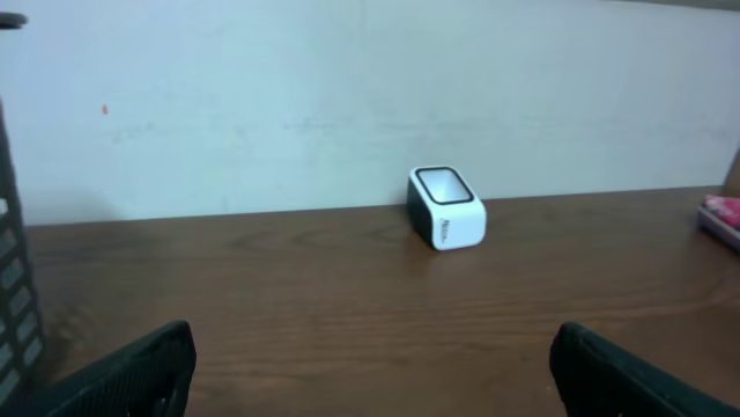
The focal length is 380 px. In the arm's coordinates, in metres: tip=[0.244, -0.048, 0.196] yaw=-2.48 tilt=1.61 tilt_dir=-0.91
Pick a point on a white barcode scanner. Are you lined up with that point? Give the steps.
White barcode scanner: at (445, 207)
Going straight down, the gripper lands: below the picture
Error right in the picture ≈ 0.111 m
Error up in the picture ≈ 0.406 m
Picture right, in the arm's axes = (cos(yaw), sin(yaw)) = (cos(-2.48), sin(-2.48)) = (-0.789, -0.614)
Picture up, in the arm's axes = (-sin(yaw), cos(yaw)) = (0.614, -0.789)
Move = error right × picture right + error up × picture up = 0.111 × (-0.789, -0.614) + 0.406 × (0.614, -0.789) = (0.162, -0.388) m
Goal = tip + move = (0.244, -0.048) + (0.162, -0.388) = (0.406, -0.436) m
Distance to move = √(0.162² + (-0.388)²) = 0.420 m
Lined up (within 0.02 m)? 0.420 ≥ 0.02, so no
